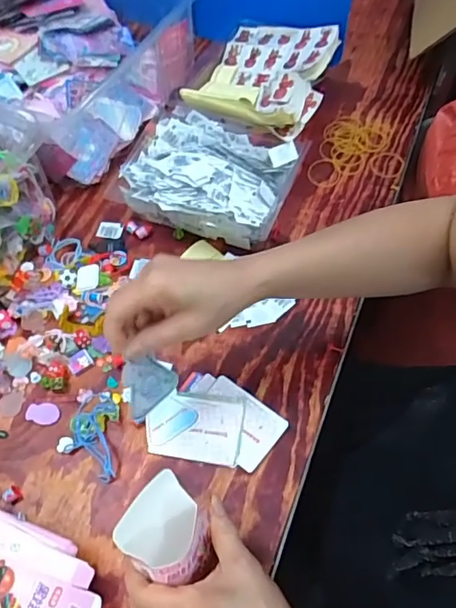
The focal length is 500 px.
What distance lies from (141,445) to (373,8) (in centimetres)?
77.8

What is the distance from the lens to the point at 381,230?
0.432 meters

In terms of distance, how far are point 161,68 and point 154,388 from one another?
49.2 cm

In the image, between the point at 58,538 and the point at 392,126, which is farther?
the point at 392,126

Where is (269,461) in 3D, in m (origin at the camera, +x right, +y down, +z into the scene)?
(0.041, 0.157, 0.486)

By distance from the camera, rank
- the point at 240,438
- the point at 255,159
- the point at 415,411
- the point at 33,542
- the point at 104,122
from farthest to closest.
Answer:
1. the point at 104,122
2. the point at 255,159
3. the point at 415,411
4. the point at 240,438
5. the point at 33,542

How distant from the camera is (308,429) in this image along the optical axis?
50.3 centimetres

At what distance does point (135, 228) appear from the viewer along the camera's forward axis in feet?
2.098

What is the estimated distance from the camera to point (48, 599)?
39.3cm

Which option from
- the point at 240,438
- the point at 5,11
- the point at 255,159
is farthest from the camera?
the point at 5,11

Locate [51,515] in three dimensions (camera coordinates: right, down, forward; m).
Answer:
(-0.171, 0.205, 0.473)

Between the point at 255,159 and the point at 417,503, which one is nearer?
the point at 417,503

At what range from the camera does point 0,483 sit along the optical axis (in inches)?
19.19

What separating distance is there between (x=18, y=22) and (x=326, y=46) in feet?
1.481

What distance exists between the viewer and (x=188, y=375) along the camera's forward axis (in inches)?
21.27

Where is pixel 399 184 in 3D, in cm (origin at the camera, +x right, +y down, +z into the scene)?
(22.0, -15.1, 66.2)

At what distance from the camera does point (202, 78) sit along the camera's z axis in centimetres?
74.4

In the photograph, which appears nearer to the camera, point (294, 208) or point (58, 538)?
point (58, 538)

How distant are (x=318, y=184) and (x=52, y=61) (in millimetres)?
412

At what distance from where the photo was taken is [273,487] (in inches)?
18.71

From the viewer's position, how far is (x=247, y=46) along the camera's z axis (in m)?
0.741

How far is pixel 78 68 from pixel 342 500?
2.195ft

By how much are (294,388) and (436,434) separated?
0.164m
